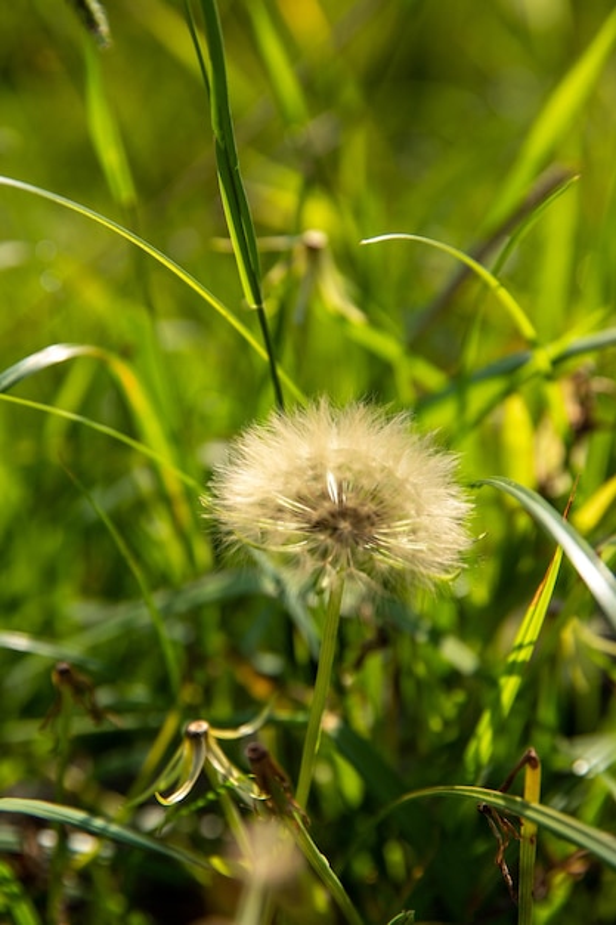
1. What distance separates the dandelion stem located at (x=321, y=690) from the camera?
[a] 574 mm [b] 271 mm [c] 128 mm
[b] 271 mm
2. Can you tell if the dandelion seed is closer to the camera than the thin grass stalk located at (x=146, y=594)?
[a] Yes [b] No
[a] Yes
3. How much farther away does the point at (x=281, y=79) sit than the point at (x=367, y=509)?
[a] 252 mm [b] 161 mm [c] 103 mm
[b] 161 mm
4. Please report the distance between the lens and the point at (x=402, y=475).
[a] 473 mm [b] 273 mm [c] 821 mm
[b] 273 mm
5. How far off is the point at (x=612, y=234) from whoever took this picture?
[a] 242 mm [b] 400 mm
[b] 400 mm
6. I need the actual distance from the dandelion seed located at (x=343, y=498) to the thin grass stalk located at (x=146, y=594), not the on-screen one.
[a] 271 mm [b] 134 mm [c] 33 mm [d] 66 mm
[d] 66 mm
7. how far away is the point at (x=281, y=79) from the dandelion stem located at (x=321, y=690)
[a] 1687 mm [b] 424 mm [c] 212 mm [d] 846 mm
[c] 212 mm
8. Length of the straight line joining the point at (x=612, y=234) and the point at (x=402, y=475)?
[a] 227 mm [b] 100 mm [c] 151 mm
[c] 151 mm
